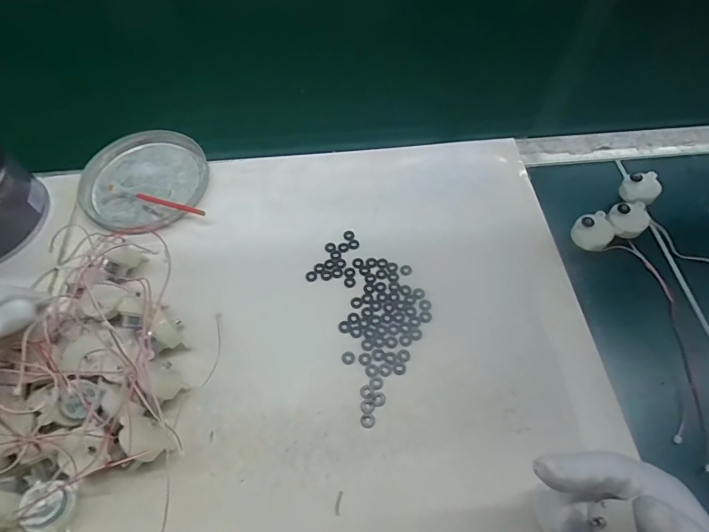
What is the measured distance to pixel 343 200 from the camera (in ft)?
1.410

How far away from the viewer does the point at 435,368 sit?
34.0 centimetres

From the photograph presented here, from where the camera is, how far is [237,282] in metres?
0.387

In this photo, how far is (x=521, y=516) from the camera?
0.277 metres

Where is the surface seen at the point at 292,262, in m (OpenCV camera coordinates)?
(-0.058, -0.003, 0.394)

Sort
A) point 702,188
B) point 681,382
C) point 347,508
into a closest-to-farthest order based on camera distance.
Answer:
point 347,508, point 681,382, point 702,188

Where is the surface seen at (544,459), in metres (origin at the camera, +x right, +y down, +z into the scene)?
(0.097, 0.099, 0.214)

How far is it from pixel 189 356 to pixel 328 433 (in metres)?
0.134

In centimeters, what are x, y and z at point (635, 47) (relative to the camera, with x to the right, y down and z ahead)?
(54.7, -42.6, 81.5)

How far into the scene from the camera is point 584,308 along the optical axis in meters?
0.363

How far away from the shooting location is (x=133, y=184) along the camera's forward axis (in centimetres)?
44.7

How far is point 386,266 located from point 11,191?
359mm

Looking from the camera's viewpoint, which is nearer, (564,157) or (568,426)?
(568,426)

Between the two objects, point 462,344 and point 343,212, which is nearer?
point 462,344

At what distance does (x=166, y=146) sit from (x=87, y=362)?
0.864 feet

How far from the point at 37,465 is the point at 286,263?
235 millimetres

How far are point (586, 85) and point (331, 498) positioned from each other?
112.3 centimetres

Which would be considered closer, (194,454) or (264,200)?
(194,454)

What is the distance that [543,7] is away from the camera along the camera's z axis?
2.789 ft

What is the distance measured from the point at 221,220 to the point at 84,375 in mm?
184

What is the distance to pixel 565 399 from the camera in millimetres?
323

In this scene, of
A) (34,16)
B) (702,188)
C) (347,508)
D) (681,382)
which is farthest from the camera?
(34,16)

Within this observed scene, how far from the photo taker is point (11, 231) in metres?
0.402
